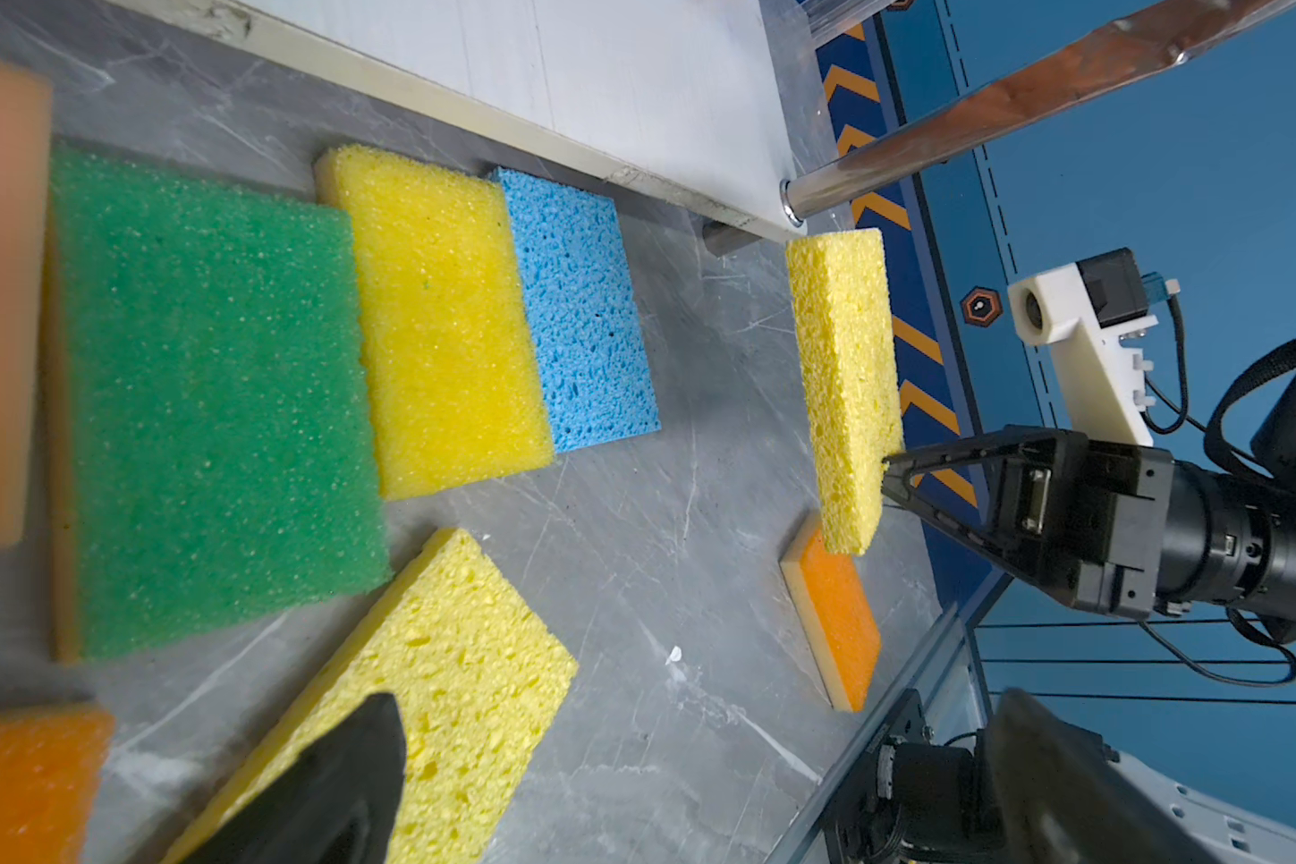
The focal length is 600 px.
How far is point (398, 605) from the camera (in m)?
0.191
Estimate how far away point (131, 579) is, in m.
0.141
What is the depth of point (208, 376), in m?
0.161
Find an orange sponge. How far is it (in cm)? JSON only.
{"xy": [825, 588], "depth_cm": 43.3}
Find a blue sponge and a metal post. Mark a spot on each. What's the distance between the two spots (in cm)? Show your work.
Blue sponge: at (581, 309), depth ≈ 28.8 cm
Metal post: at (1154, 40), depth ≈ 28.9 cm
Offset in the image plane ≈ 30.1 cm
Depth offset = 28.9 − 28.8 = 0.1 cm
Total distance = √(offset in the image plane² + depth offset²) = √(30.1² + 0.1²) = 30.1 cm
